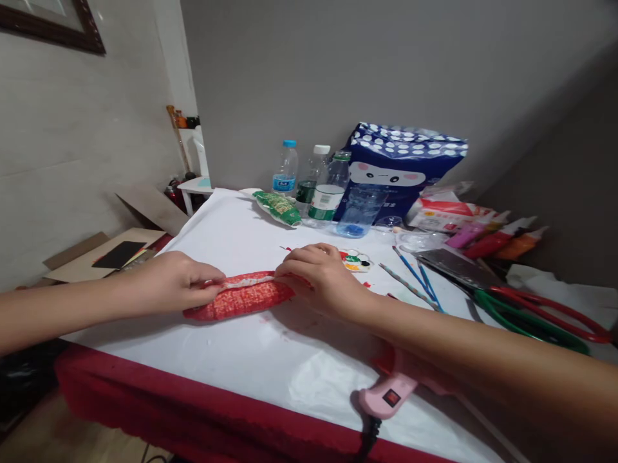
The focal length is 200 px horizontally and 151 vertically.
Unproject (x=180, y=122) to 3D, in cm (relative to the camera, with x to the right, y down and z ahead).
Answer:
(-120.5, -138.2, 167.1)

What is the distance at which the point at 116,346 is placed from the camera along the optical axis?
198 millimetres

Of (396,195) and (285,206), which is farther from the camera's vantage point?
(396,195)

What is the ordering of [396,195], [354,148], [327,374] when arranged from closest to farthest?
[327,374] → [354,148] → [396,195]

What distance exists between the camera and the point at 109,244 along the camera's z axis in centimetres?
113.4

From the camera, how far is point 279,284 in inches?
10.81

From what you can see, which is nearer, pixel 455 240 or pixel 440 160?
pixel 440 160

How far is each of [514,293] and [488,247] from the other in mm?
139

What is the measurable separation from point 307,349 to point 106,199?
1.792 meters

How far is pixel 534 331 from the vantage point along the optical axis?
13.77 inches

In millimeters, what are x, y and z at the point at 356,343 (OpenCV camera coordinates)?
(55, 189, 276)

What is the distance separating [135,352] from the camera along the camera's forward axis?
0.198m

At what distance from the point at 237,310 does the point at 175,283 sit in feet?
0.375

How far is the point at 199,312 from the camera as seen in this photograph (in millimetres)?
219

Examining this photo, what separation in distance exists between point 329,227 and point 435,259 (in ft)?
0.755

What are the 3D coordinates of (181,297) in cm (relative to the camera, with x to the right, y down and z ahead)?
(-12.0, 8.4, 16.6)

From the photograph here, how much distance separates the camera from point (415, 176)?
0.491 meters

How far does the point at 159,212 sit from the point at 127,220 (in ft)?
0.914

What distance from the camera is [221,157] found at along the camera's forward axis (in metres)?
0.594

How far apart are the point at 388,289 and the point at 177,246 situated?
42.0 cm

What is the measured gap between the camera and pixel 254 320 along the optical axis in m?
0.271

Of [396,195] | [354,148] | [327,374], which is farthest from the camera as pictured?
[396,195]

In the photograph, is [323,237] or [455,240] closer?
[323,237]
